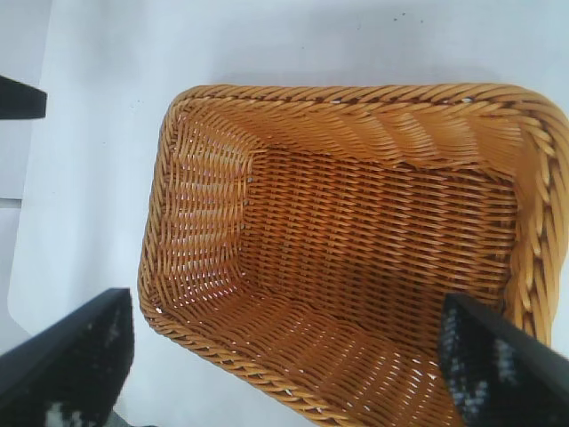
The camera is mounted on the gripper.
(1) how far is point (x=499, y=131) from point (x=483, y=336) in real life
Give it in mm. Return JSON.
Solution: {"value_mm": 142}
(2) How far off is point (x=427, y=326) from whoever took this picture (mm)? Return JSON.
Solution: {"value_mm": 291}
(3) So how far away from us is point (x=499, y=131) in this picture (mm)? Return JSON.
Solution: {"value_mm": 212}
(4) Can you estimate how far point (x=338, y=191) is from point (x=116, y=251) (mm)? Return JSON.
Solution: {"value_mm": 298}
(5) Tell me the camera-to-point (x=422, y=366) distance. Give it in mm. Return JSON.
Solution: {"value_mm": 282}
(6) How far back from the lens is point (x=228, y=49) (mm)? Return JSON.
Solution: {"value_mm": 419}
